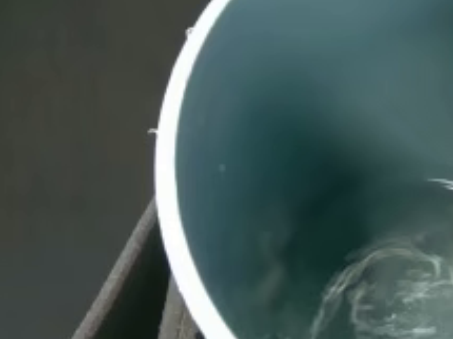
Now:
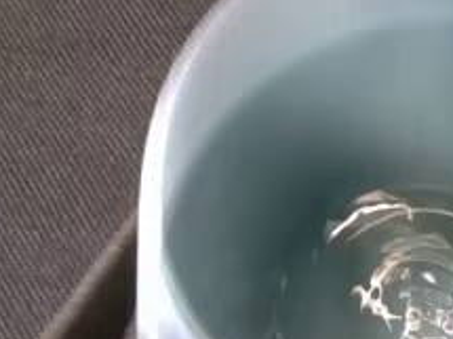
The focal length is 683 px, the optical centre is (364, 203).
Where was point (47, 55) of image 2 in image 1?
hidden
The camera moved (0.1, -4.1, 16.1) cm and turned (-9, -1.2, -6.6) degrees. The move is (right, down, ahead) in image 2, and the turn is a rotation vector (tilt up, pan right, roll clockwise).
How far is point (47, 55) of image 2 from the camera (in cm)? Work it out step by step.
Same point in image 1: hidden, so can't triangulate
Estimated depth: about 19.9 cm
